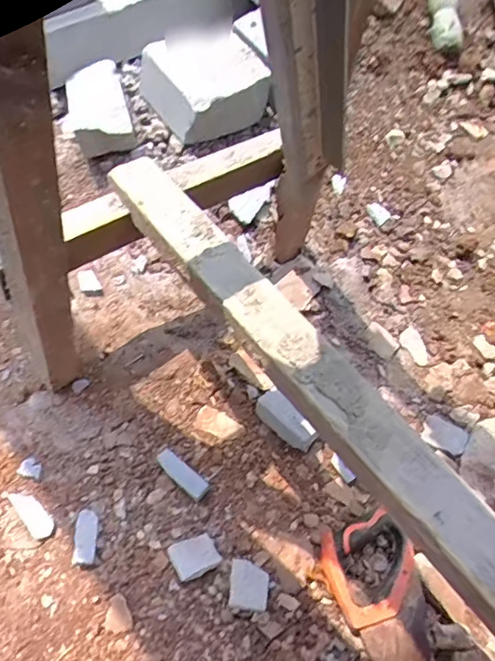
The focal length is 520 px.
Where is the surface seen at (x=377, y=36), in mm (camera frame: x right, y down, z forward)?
(278, -628, 1122)

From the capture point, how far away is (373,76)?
1.141m

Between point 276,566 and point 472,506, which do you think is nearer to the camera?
point 472,506

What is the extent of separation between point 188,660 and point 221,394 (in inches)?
14.52

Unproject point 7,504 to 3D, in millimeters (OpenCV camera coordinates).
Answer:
(-319, 231, 703)

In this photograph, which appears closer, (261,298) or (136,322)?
(261,298)

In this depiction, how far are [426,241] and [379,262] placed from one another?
0.383ft

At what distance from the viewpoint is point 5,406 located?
778 mm

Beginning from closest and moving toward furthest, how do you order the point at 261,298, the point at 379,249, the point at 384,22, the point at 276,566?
the point at 261,298 < the point at 276,566 < the point at 379,249 < the point at 384,22

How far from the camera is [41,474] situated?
734 millimetres

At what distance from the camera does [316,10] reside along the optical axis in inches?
19.57

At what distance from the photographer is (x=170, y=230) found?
2.065 ft

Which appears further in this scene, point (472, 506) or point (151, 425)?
point (151, 425)

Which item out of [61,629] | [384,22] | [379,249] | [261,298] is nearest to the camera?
[261,298]

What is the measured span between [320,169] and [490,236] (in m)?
0.444

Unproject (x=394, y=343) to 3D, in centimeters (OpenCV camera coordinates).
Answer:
(26.1, 2.2, 92.1)

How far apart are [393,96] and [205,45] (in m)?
0.448

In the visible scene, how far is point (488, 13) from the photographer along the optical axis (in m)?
1.143

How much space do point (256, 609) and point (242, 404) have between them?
299 millimetres

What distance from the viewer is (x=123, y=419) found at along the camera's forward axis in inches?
31.32

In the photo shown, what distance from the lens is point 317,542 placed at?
74.1cm

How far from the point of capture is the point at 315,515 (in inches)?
30.03

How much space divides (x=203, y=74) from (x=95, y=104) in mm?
214
